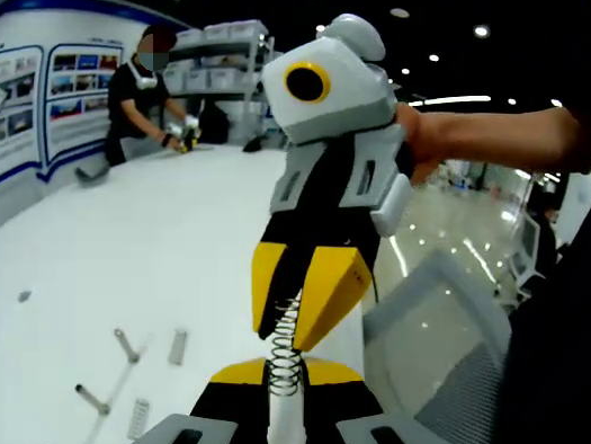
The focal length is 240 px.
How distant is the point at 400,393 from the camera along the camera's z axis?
0.223 meters

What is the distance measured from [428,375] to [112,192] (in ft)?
3.261

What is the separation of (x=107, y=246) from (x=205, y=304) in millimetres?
293

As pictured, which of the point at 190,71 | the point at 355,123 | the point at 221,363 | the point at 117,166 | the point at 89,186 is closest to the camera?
the point at 355,123

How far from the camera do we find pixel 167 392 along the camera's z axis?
185mm

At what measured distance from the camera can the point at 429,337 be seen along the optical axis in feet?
0.817

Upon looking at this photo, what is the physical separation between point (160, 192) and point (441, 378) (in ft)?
2.808

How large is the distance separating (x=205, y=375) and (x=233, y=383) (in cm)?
20.4

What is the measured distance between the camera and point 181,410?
0.559ft

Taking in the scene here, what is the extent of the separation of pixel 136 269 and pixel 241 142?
210.4 cm

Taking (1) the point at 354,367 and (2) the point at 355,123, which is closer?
(2) the point at 355,123

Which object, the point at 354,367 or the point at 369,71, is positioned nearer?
the point at 369,71

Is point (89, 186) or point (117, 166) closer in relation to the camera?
point (89, 186)

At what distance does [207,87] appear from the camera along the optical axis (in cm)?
210.8

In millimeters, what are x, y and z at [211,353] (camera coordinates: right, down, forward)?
(-103, 161, 250)

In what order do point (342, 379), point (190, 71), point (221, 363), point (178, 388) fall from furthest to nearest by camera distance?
1. point (190, 71)
2. point (221, 363)
3. point (178, 388)
4. point (342, 379)

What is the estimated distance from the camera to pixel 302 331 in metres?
0.090

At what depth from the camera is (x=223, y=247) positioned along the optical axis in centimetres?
46.9

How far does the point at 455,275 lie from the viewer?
0.244 meters

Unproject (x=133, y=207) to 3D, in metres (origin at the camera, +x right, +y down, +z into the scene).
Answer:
(-0.467, -0.053, 0.579)

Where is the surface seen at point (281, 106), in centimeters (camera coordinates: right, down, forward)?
(-0.7, -7.4, 14.0)

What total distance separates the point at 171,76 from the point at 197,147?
136.7 centimetres

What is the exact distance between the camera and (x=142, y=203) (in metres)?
0.610
